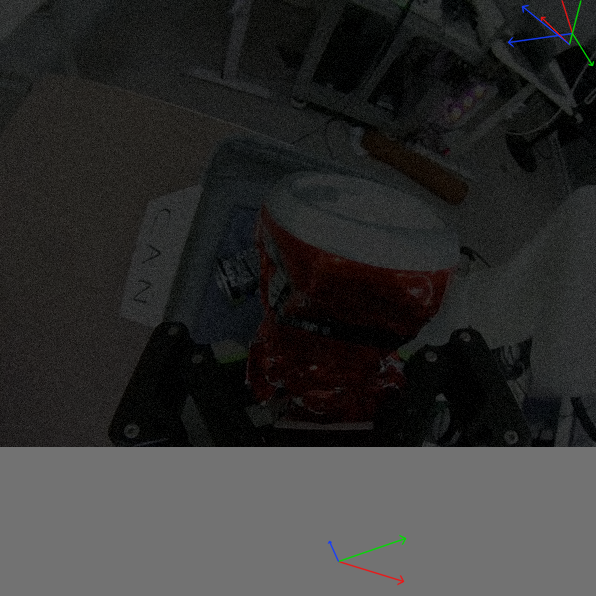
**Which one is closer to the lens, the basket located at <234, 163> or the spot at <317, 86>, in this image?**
The basket located at <234, 163>

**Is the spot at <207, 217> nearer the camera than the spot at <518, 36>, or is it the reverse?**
The spot at <207, 217>

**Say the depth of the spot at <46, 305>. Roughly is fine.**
Around 29 cm

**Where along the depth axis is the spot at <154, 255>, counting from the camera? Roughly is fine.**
Around 28 cm

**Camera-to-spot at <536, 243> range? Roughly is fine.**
Around 32 cm

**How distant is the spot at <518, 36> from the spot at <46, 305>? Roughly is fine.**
Around 174 cm

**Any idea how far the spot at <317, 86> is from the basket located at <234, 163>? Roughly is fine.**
Around 128 cm

